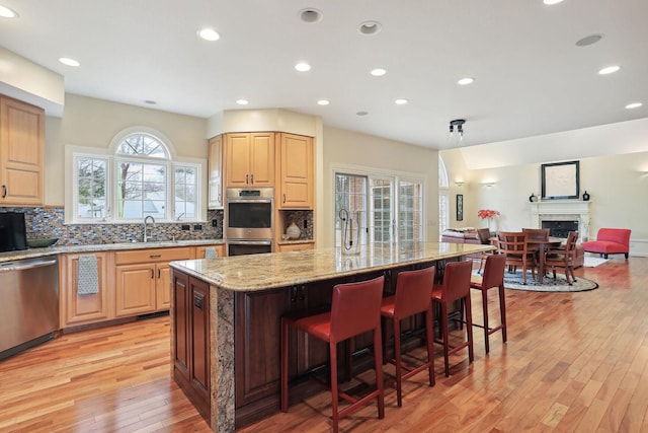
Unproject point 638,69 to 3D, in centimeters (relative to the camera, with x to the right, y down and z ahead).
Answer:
(321, -150, 348)

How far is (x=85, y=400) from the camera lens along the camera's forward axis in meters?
2.34

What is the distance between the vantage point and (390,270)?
9.62 ft

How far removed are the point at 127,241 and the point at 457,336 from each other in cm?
410

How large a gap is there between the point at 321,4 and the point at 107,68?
2.36m

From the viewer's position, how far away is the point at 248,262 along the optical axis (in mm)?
2578

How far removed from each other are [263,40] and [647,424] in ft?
12.2

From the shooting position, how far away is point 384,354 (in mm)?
2795

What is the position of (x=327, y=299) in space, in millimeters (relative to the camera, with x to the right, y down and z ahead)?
(26, 618, 2535)

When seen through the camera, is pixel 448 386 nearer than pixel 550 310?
Yes

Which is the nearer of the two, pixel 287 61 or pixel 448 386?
pixel 448 386

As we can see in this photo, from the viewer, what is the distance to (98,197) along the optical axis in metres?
4.32

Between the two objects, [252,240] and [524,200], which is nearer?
[252,240]

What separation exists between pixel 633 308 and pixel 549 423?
354cm

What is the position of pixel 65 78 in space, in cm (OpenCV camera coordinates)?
(-276, -147, 363)

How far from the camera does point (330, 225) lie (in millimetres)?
5738

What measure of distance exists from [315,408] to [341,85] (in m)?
3.21

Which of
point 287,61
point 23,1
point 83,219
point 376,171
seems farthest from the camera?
point 376,171

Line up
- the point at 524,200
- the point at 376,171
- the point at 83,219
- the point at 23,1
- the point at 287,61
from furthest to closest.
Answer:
the point at 524,200 → the point at 376,171 → the point at 83,219 → the point at 287,61 → the point at 23,1

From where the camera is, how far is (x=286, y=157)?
475cm

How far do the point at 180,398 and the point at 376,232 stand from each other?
186 inches

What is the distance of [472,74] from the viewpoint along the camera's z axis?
358cm

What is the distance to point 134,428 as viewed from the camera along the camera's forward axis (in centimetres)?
201
